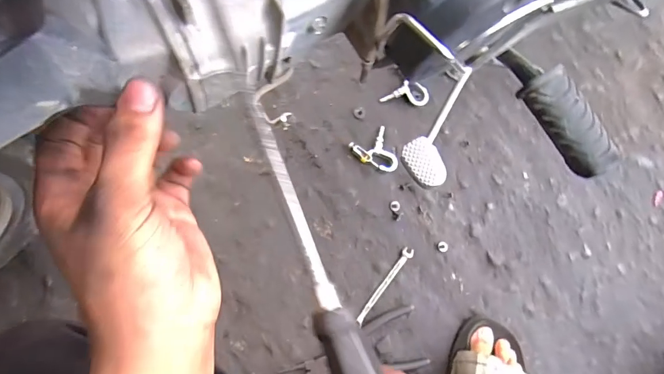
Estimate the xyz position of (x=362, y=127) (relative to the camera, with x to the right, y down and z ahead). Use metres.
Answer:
(0.048, -0.095, 0.632)

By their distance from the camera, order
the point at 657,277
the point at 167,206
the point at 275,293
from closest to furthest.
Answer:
1. the point at 167,206
2. the point at 275,293
3. the point at 657,277

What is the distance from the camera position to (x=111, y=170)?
16.5cm

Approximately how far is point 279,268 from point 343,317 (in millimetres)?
430

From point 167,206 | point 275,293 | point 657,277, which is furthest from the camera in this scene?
point 657,277

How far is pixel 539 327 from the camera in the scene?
606 mm

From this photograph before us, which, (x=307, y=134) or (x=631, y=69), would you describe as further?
(x=631, y=69)

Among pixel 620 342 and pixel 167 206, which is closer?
pixel 167 206

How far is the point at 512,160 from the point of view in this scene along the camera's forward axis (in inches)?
25.97

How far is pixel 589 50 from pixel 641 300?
43.2 centimetres

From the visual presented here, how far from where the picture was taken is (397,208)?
613mm

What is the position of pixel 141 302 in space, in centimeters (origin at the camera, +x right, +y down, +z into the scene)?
(-8.0, 4.8, 16.6)

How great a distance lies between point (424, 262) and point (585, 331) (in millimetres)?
277

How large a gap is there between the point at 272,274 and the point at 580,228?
503 millimetres

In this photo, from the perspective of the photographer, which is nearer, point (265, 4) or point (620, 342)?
point (265, 4)

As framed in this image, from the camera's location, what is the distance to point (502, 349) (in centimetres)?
57.8

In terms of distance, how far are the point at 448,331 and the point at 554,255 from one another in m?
0.214

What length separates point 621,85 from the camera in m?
0.701

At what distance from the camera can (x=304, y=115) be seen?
2.057ft

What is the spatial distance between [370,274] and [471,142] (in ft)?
0.897

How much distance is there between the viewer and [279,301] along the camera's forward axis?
59.2cm

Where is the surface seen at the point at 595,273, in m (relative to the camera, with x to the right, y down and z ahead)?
(0.422, 0.138, 0.634)

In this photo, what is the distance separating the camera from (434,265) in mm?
615
